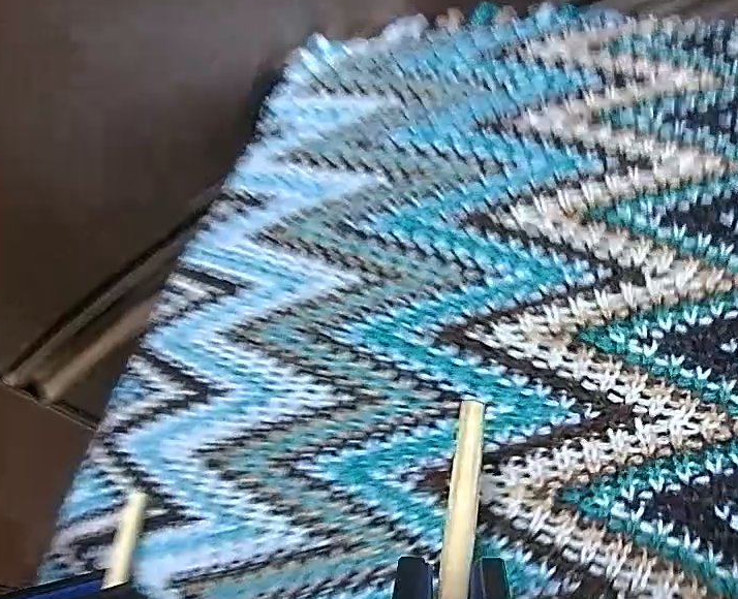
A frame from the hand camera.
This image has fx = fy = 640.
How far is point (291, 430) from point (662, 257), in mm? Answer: 109 millimeters
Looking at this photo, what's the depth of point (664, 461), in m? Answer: 0.126 meters
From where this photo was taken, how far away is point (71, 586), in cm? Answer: 16.2 centimeters
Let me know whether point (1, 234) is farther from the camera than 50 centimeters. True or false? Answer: false
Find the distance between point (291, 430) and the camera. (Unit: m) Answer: 0.173 meters
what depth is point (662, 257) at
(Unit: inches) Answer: 5.9 inches
